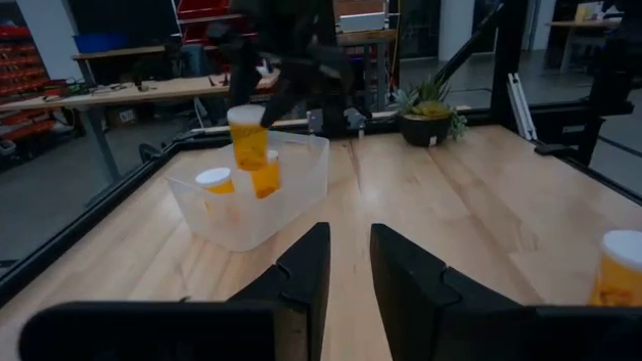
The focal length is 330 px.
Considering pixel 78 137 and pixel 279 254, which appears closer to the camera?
pixel 279 254

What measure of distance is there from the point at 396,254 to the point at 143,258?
399mm

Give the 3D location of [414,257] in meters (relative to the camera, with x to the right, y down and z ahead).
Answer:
(0.022, 0.018, 0.079)

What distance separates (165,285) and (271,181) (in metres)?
0.167

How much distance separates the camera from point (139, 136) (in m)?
3.769

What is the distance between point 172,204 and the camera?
1.714 feet

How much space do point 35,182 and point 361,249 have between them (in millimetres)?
3653

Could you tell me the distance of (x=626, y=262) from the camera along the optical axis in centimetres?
23.3

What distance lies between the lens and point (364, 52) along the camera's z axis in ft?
10.700

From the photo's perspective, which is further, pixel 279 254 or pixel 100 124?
pixel 100 124

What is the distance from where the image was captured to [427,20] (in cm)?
506.9

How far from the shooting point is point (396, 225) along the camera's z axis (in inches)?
16.33

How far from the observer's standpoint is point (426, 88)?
0.660m

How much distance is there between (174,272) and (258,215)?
11.1cm

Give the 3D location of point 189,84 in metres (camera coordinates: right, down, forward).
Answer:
(-0.908, -0.664, 2.301)

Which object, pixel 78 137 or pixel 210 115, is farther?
pixel 78 137

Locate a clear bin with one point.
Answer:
(297, 191)

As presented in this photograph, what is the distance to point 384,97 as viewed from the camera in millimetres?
3235
